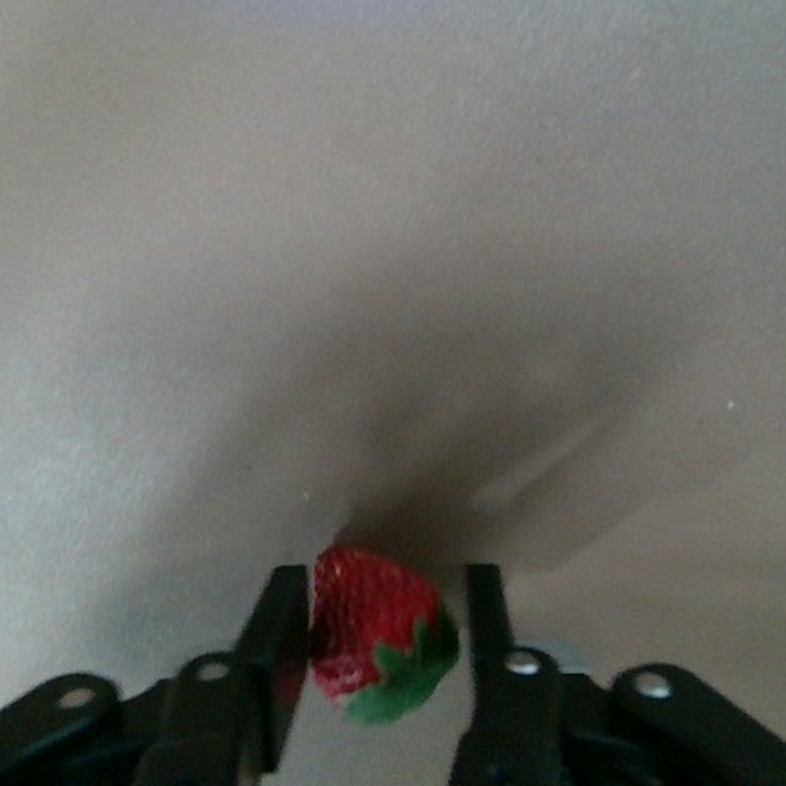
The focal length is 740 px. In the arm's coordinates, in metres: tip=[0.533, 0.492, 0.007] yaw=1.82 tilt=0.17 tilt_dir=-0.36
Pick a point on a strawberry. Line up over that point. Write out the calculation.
Strawberry: at (382, 647)
Where the gripper would land: (387, 599)
Gap right in the image: about 0.002 m
Gap up in the image: about 0.003 m
Image right, in the arm's axes = (cos(yaw), sin(yaw)) = (cos(1.82), sin(1.82)) = (-0.247, 0.969)
Image up, in the arm's axes = (-sin(yaw), cos(yaw)) = (-0.969, -0.247)
Move = gap right * image right + gap up * image up = 0.002 * (-0.247, 0.969) + 0.003 * (-0.969, -0.247) = (-0.003, 0.001) m
Target = tip + move = (0.533, 0.492) + (-0.003, 0.001) = (0.530, 0.493) m
Length of the move = sqrt((-0.003)^2 + 0.001^2) = 0.003 m
Lined up before the move (within 0.02 m)? 0.003 < 0.02, so yes
